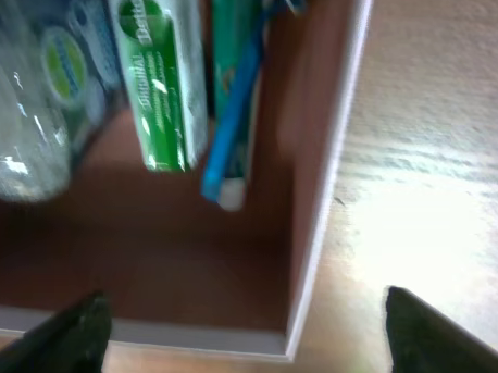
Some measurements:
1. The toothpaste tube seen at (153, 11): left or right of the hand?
I'm going with left.
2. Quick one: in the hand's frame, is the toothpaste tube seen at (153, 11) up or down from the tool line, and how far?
Shift 74 mm up.
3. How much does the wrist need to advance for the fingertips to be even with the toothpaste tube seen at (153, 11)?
64 mm in the pointing direction.
